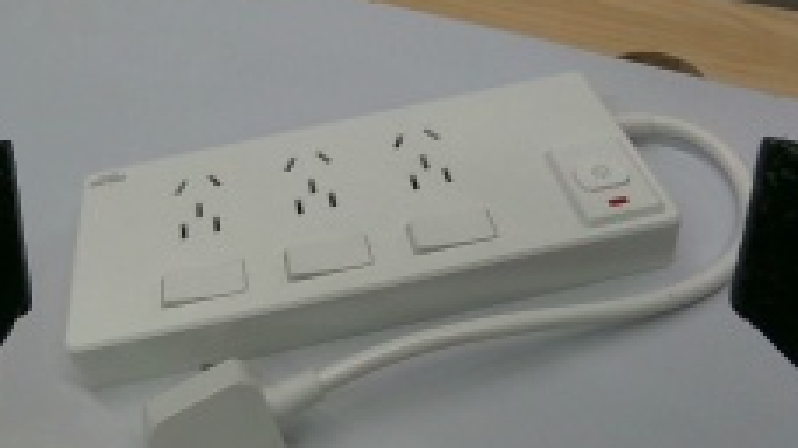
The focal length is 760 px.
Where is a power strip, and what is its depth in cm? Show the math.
Position in the image: (278, 243)
Opposite edges: (72, 287), (643, 161)
Span in the image = √((643 − 72)² + (287 − 161)²) = 585 px
Real span ≈ 21.0 cm
Distance = focal length × real span ÷ span in the image = 760 × 21.0 ÷ 585 = 27.3 cm
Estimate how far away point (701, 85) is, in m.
0.335
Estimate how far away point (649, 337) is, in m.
0.250
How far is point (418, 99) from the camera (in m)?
0.358
